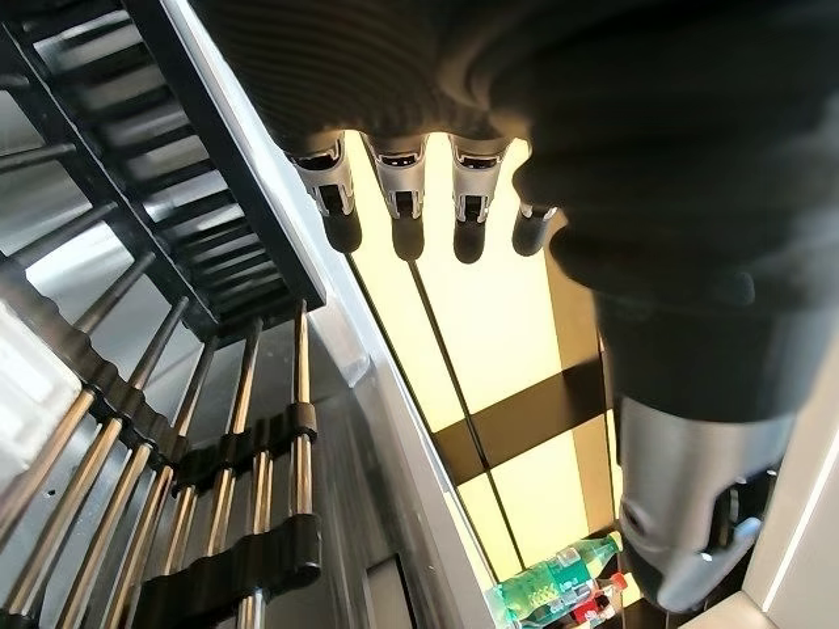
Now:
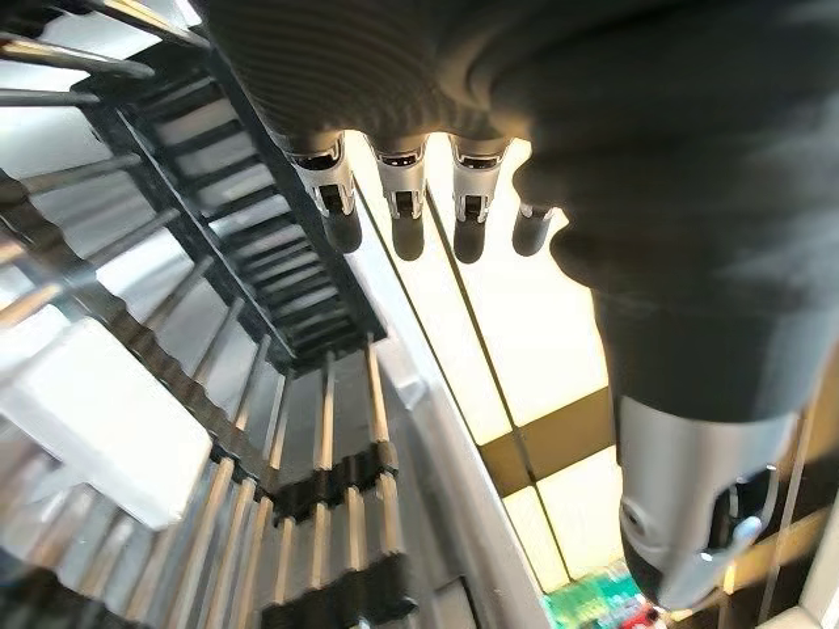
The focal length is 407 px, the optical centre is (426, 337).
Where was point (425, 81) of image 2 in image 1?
on the gripper
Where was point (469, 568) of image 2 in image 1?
[404, 543]
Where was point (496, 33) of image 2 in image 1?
on the gripper
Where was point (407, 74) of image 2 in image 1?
on the gripper
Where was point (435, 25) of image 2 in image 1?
on the gripper
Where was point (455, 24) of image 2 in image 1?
on the gripper
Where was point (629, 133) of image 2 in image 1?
on the gripper
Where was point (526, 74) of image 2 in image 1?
on the gripper
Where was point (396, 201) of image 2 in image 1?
on the gripper
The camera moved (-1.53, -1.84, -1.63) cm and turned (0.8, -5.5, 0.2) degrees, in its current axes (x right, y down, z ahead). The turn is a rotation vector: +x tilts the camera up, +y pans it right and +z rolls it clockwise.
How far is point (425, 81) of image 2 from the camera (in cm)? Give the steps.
Same point in image 1: it moves with the camera, so can't triangulate
Estimated depth ≈ 6.4 cm
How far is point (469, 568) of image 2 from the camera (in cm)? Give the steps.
Same point in image 1: (404, 543)
Lens distortion: small
Corrected for the turn = (404, 543) rotated by (-0.8, 5.5, -0.2) degrees = (444, 550)
Parallax in x = 444 − 469 = -25 px
Pixels from centre = 444 − 426 = 18 px
Depth = (focal length × move right − pixels from centre × move ahead) ÷ parallax = (407 × (-1.53) − 18 × (-1.63)) ÷ (-25) = (-622.71 − (-29.34)) ÷ (-25) = -593.37 ÷ (-25) = 23.7 cm
